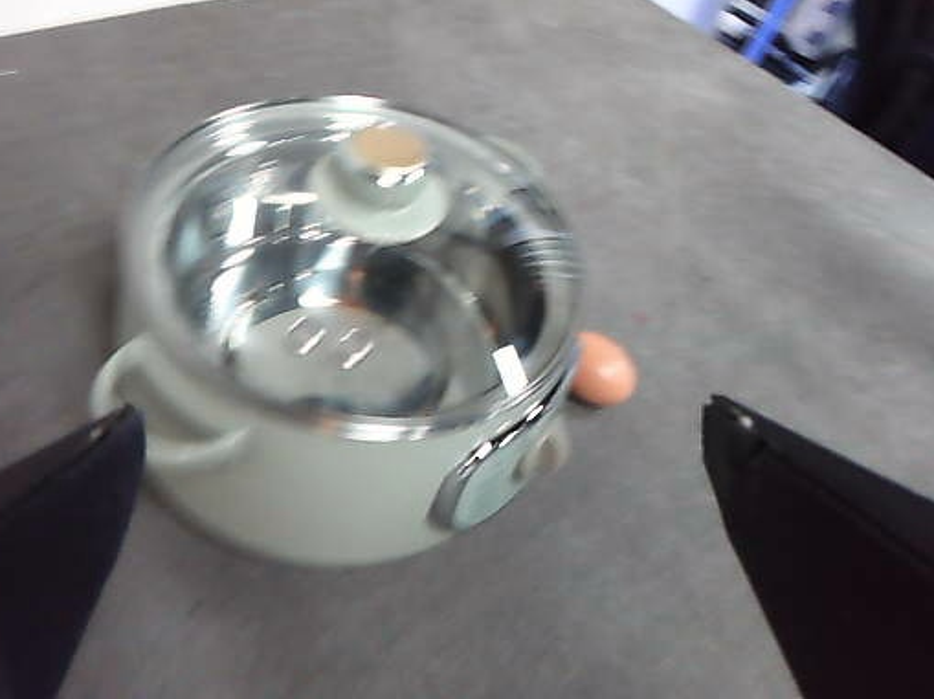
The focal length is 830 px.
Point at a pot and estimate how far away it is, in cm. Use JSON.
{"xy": [347, 461], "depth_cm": 35.6}
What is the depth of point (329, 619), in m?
0.426
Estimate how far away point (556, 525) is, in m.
0.491
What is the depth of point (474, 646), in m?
0.431
